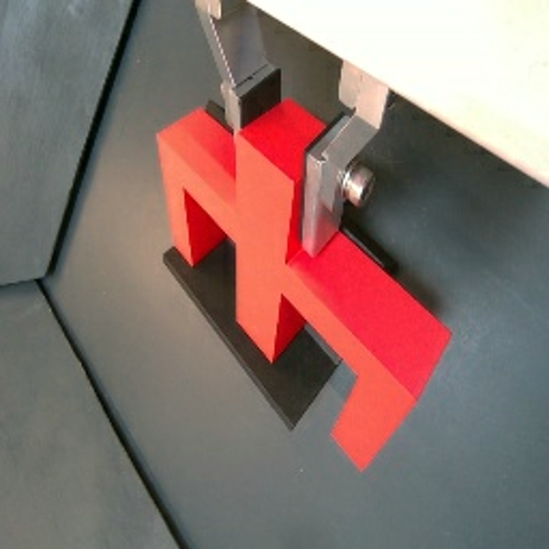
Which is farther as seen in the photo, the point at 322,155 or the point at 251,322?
the point at 251,322

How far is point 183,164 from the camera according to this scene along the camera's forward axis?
171 mm

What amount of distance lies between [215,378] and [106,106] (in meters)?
0.21

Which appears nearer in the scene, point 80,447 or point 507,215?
point 507,215

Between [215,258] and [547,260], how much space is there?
184 millimetres

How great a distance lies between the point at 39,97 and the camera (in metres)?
0.29

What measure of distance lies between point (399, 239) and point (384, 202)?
1.8 cm

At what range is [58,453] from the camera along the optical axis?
28.8 centimetres

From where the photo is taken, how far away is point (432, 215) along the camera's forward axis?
183 mm

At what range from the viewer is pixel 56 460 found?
28.5 cm

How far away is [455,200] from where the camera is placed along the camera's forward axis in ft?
0.58

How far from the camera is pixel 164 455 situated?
0.922 feet

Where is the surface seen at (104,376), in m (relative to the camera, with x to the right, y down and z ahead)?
(-0.156, 0.073, 0.316)

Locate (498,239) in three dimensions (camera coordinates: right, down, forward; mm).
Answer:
(117, -13, 169)

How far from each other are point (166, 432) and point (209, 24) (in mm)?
241

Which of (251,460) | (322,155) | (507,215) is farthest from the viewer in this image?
(251,460)

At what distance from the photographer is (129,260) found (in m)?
0.30

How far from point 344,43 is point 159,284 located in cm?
23.2

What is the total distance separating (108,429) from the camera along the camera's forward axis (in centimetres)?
29.9

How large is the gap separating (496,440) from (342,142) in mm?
148

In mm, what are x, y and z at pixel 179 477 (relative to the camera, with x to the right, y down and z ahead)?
(-74, 125, 274)

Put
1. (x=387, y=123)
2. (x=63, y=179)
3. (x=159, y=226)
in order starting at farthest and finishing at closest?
(x=63, y=179) > (x=159, y=226) > (x=387, y=123)

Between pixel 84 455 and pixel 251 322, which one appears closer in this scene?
pixel 251 322
